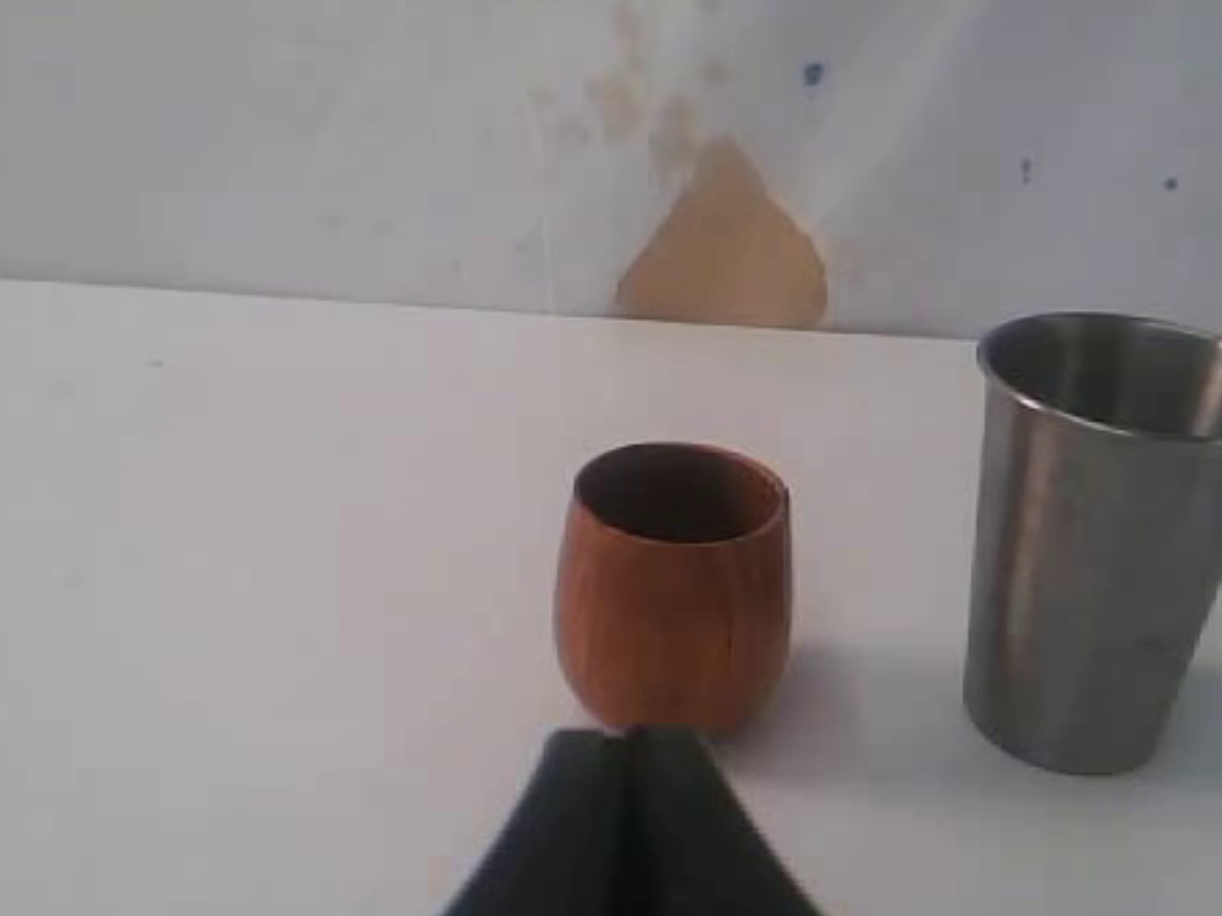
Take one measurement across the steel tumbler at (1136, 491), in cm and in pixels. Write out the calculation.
Physical span ≈ 13.4 cm
Edges: (1125, 773), (1144, 319)
Span in pixels = √((1144 - 1125)² + (773 - 319)²) = 454 px
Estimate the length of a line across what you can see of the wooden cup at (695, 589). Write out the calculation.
Physical span ≈ 6.9 cm
Edges: (555, 589), (790, 589)
Span in pixels = 790 - 555 = 235 px
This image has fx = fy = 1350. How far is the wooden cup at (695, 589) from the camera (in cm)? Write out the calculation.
Distance = focal length · physical span / span in pixels = 1350 · 6.9 / 235 = 39.6 cm
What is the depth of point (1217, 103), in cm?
64.8
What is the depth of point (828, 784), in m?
0.40
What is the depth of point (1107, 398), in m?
0.41
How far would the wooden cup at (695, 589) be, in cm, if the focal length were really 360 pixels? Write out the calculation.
Distance = focal length · physical span / span in pixels = 360 · 6.9 / 235 = 10.6 cm
